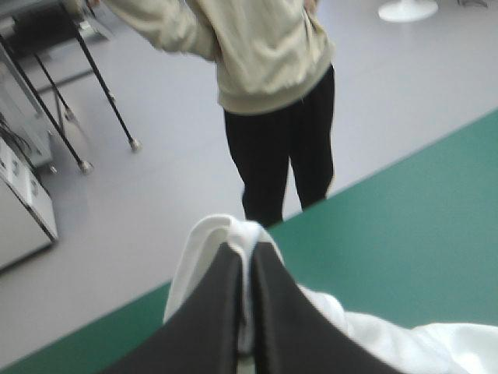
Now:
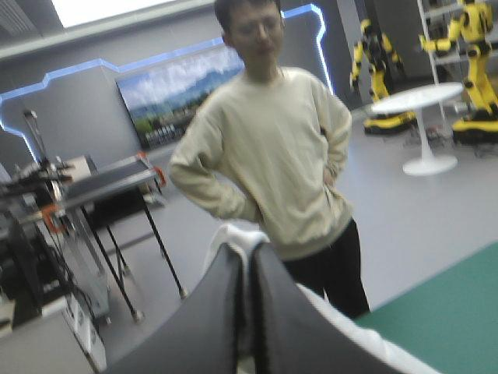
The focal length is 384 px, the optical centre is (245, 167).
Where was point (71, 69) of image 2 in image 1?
out of view
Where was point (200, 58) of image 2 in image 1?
out of view
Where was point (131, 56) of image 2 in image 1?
out of view
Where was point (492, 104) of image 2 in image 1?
out of view
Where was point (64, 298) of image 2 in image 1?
out of view
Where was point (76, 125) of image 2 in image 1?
out of view
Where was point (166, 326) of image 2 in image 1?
on the gripper
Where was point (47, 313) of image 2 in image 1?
out of view
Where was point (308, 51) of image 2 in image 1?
out of view
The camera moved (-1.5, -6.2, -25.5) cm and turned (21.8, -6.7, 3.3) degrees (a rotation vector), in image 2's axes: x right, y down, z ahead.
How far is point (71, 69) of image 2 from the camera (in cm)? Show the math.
Same point in image 1: out of view, so can't triangulate
Depth by eye: about 495.1 cm
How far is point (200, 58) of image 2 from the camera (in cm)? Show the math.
Same point in image 1: out of view, so can't triangulate
Depth by eye: about 521.0 cm
